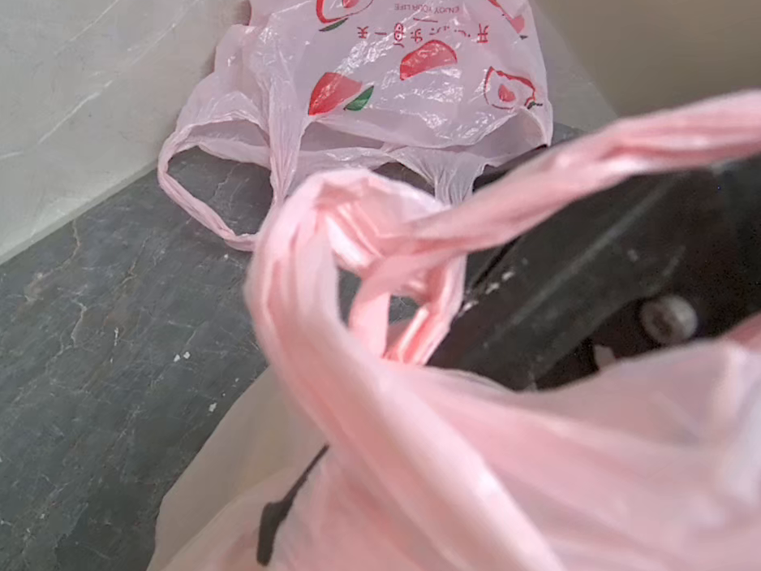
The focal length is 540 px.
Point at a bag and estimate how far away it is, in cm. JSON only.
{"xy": [375, 66], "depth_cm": 53.0}
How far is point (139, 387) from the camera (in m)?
0.389
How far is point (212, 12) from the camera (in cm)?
61.4
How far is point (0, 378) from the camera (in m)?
0.399
